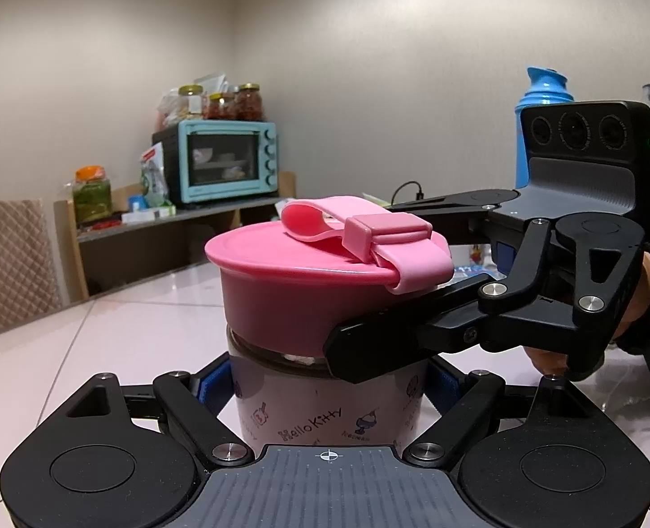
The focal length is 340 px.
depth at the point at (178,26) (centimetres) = 111.3
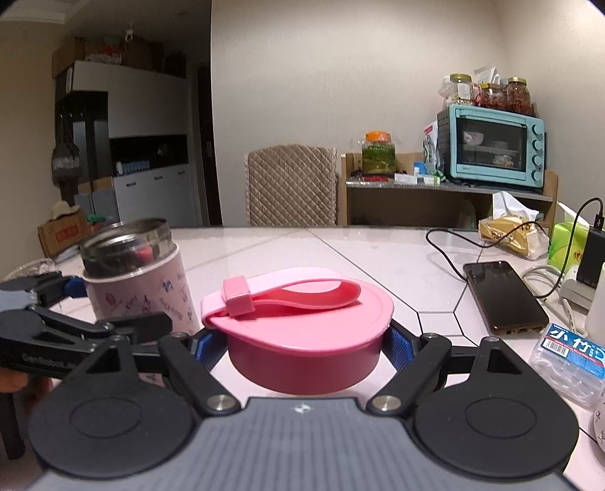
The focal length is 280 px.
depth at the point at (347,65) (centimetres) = 111.9
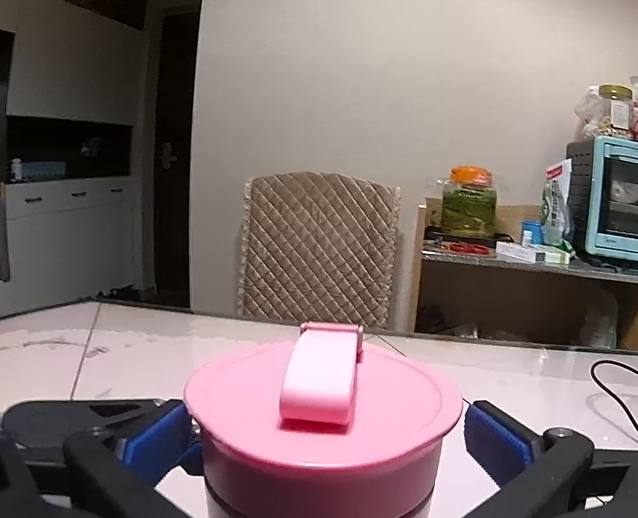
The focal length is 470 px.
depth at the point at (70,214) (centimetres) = 243.7
